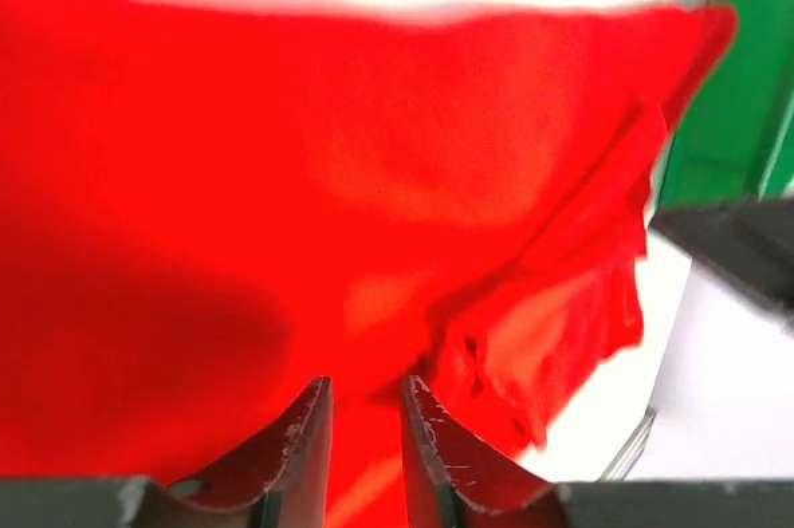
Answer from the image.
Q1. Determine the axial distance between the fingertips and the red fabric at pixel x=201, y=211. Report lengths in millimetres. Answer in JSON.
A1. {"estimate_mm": 13}

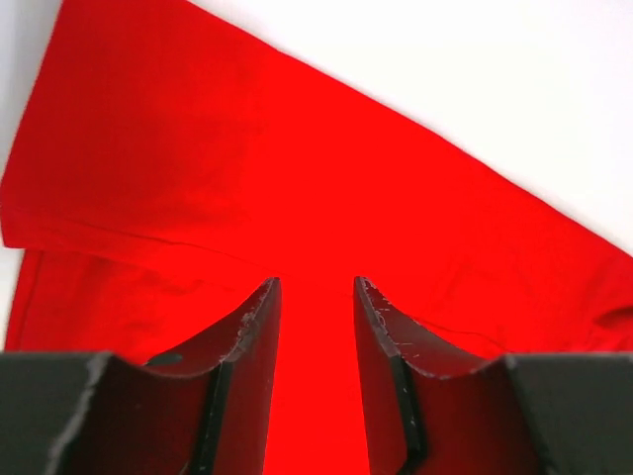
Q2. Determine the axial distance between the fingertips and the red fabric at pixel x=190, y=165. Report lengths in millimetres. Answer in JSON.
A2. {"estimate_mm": 65}

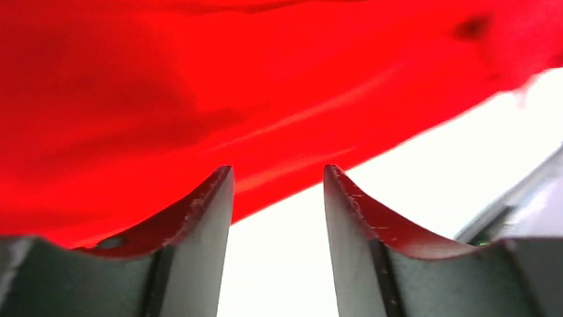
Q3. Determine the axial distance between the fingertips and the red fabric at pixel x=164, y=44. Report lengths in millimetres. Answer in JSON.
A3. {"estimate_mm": 24}

